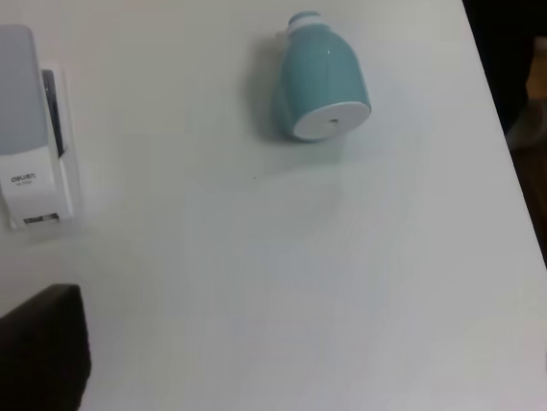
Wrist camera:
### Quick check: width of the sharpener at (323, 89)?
67 mm

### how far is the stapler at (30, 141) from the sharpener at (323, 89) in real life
200 mm

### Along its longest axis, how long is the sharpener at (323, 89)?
94 mm

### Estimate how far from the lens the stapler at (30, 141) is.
390 mm

